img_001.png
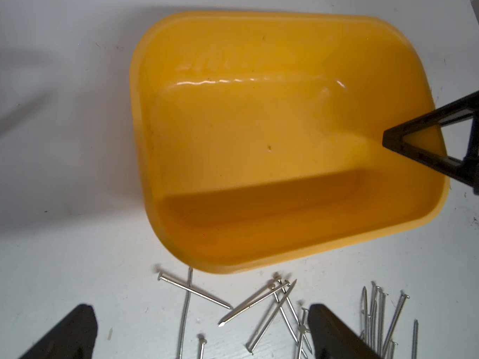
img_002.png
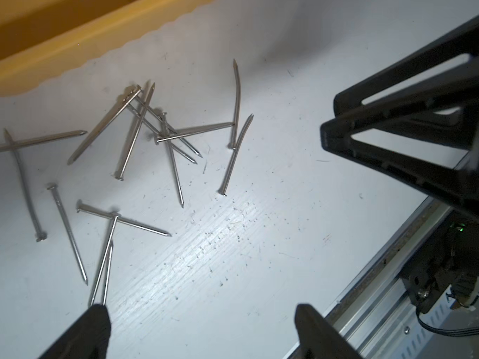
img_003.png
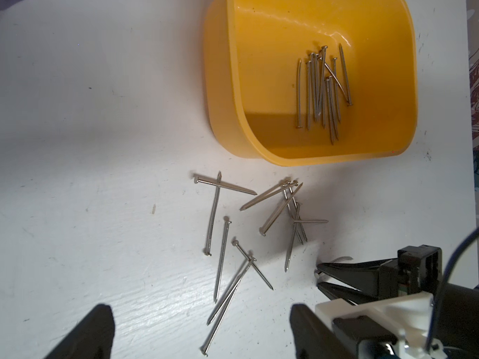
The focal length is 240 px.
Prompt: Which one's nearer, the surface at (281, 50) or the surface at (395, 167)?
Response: The surface at (281, 50)

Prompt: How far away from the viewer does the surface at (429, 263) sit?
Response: About 23 centimetres

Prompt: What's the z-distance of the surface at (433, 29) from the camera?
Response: About 47 centimetres

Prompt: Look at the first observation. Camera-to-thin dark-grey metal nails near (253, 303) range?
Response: About 22 centimetres

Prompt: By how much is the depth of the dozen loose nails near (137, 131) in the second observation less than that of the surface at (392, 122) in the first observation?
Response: 8 centimetres

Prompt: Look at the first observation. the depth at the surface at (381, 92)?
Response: About 26 centimetres

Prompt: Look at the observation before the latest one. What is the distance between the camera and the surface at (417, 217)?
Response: About 34 centimetres

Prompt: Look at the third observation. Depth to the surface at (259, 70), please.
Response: About 25 centimetres

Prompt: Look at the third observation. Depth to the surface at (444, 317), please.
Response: About 21 centimetres

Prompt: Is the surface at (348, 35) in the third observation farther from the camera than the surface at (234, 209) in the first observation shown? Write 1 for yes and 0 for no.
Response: 1

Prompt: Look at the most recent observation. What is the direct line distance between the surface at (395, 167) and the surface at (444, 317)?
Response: About 24 centimetres

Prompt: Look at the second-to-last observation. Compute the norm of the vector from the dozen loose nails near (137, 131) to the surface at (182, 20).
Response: About 9 centimetres

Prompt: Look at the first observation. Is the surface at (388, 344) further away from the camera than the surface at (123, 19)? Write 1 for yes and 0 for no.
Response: 1

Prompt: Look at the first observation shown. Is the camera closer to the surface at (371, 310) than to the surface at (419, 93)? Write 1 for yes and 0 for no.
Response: 0

